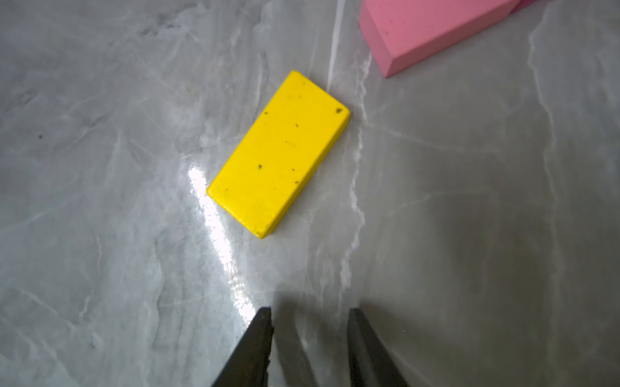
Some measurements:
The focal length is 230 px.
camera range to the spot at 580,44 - 10.3 centimetres
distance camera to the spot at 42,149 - 11.8 centimetres
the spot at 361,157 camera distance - 10.7 centimetres
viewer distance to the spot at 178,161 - 11.3 centimetres
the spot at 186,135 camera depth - 11.3 centimetres
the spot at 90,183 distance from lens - 11.5 centimetres
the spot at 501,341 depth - 9.7 centimetres
